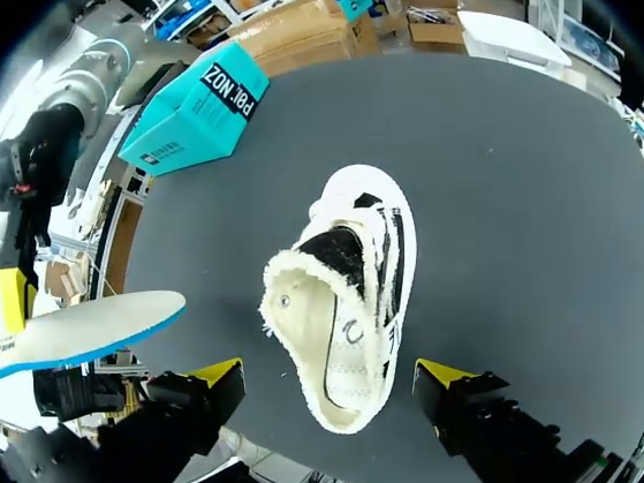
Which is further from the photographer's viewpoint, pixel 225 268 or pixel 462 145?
pixel 225 268

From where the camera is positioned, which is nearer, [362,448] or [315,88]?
[362,448]

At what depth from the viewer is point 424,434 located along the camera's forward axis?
0.560ft

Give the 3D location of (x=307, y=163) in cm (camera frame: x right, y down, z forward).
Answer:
(-2.1, -11.2, 33.2)

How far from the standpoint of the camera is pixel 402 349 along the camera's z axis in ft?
0.69

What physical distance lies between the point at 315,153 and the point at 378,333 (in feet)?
0.86

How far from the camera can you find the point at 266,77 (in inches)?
17.72

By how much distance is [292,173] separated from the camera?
33.7 cm

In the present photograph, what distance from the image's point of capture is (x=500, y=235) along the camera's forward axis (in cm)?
20.4

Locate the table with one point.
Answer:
[540, 206]

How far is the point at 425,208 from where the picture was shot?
0.810ft

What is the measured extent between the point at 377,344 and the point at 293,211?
0.21m

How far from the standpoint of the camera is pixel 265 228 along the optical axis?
32.3 centimetres

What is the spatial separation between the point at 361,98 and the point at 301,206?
20.9 cm

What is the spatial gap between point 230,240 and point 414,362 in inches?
11.54

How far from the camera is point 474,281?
20.4 centimetres

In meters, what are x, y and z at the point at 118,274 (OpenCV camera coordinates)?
(-1.089, 0.137, 0.943)

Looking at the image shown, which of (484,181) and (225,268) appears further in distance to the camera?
(225,268)
